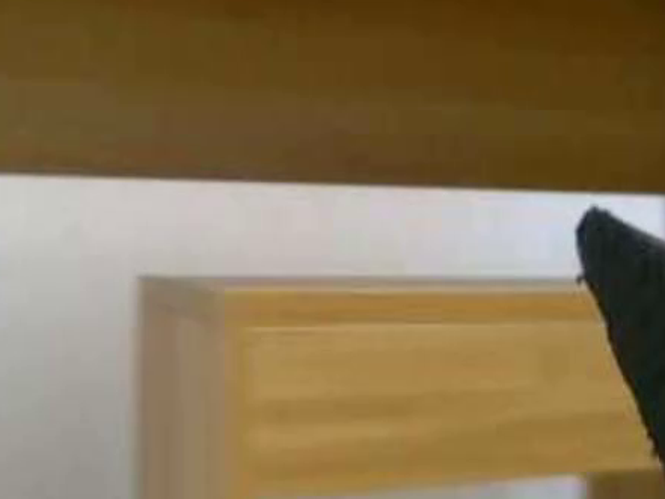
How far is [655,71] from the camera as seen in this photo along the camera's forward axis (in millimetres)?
804

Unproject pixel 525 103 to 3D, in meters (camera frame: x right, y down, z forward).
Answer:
(0.189, -0.110, 0.762)

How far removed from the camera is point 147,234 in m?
1.01

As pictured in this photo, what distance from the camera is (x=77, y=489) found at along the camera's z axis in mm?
984

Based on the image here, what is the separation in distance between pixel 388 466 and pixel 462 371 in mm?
60

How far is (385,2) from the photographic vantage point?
0.72 meters

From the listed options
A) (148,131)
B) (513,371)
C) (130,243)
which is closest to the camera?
(513,371)

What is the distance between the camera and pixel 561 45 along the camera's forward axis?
770 millimetres

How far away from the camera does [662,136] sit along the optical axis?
81.1 cm

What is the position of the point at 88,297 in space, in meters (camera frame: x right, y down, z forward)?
(-0.343, 0.051, 0.988)

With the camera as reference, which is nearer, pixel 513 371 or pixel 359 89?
pixel 513 371

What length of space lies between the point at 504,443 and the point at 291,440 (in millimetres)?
130

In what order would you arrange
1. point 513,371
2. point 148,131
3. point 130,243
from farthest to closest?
point 130,243
point 148,131
point 513,371

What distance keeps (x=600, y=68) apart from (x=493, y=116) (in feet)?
0.40

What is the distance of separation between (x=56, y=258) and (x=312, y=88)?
47.4cm

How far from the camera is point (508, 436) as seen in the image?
0.45m

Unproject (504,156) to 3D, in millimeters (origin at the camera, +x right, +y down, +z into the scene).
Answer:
(168, -70, 759)

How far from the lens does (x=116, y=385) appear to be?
1000 mm

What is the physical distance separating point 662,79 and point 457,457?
0.51 metres

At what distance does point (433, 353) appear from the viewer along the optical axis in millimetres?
431

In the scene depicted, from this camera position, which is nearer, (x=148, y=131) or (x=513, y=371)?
(x=513, y=371)

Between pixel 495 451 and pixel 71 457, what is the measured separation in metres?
0.72
